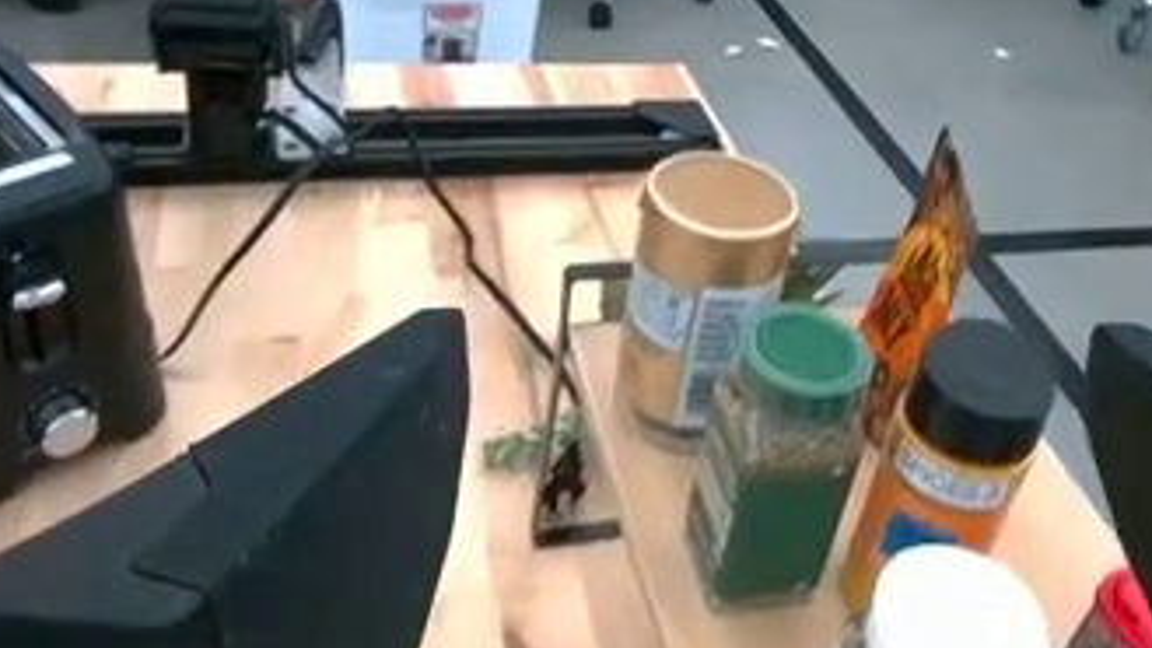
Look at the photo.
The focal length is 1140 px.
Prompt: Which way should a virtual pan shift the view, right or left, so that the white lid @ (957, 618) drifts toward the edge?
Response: left

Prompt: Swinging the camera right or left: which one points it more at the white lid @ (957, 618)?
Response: right

